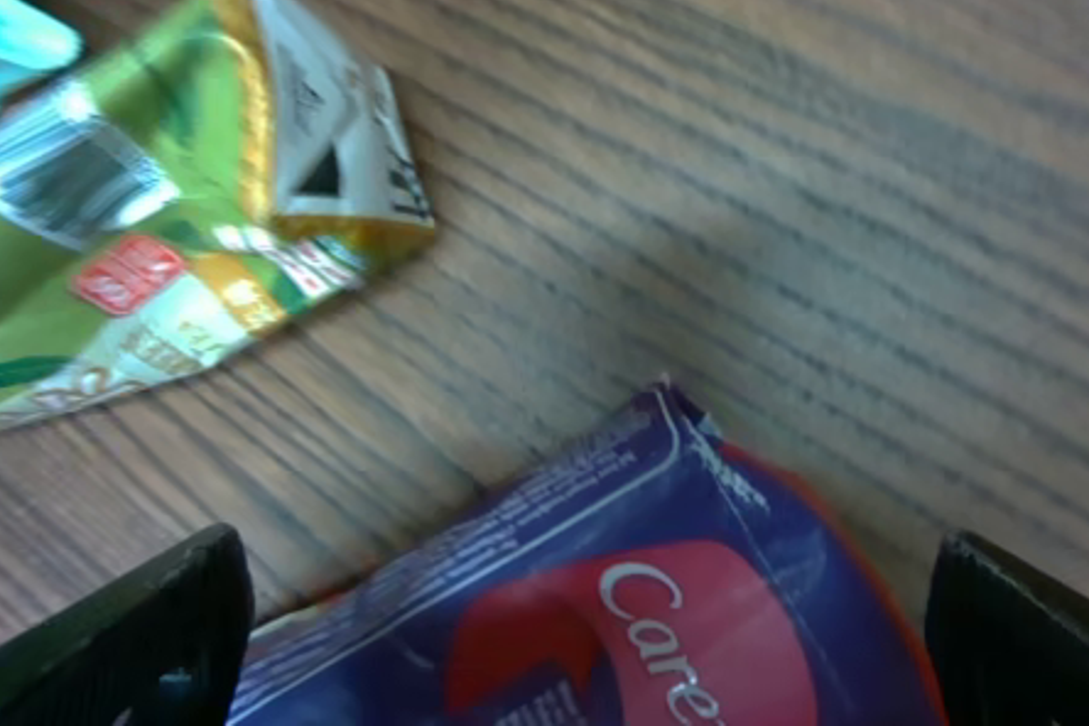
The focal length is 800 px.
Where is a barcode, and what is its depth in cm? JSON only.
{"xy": [60, 172], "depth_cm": 10.9}
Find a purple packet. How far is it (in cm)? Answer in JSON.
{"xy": [648, 592], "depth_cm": 10.0}
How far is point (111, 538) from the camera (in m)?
0.17
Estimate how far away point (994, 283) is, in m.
0.15
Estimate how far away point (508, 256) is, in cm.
16.2
